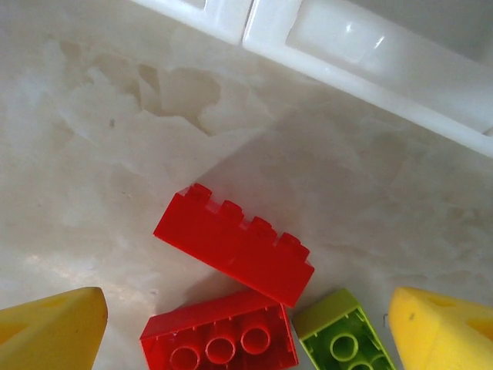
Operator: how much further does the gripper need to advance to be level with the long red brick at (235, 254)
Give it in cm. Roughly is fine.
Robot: Approximately 3 centimetres.
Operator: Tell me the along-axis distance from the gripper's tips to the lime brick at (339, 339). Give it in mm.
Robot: Approximately 27 millimetres.
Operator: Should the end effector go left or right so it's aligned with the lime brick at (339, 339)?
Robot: Right.
